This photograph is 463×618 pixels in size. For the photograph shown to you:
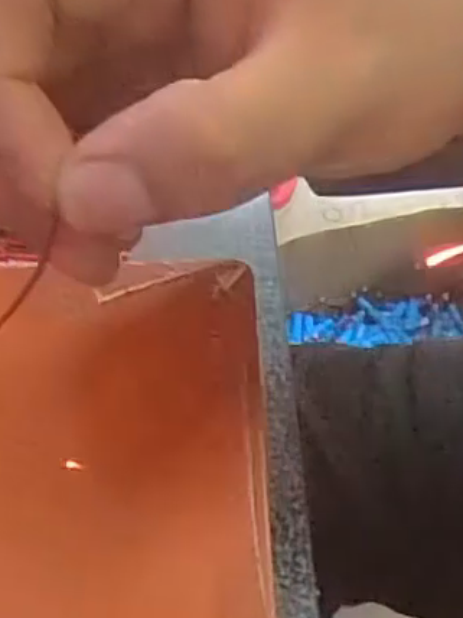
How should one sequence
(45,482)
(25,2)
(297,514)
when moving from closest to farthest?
(25,2)
(45,482)
(297,514)

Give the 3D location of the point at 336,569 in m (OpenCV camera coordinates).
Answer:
(0.067, 0.167, 0.545)

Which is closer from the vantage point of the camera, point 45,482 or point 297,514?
point 45,482

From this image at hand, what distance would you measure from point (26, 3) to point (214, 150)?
40mm

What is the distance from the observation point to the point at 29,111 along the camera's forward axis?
0.139 meters

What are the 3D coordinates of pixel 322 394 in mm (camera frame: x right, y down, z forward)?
(53, 50, 493)

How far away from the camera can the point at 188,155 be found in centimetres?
13.4

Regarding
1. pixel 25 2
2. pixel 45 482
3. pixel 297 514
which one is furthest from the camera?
pixel 297 514

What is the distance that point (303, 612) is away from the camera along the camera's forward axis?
0.293 m

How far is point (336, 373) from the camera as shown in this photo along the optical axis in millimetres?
488

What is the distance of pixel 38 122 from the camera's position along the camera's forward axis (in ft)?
0.461

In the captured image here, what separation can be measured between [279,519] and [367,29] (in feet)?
0.689

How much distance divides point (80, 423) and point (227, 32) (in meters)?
0.109

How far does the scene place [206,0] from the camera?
149 mm

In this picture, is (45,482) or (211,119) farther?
(45,482)

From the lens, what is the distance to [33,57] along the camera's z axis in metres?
0.139

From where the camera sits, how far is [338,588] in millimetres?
555

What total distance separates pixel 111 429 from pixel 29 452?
21 mm

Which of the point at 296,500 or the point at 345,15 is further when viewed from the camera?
the point at 296,500

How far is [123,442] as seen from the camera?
0.706 ft

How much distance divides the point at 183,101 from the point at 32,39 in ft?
0.092

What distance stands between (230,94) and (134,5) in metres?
0.027

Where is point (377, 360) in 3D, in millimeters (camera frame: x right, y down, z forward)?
(86, 30, 495)
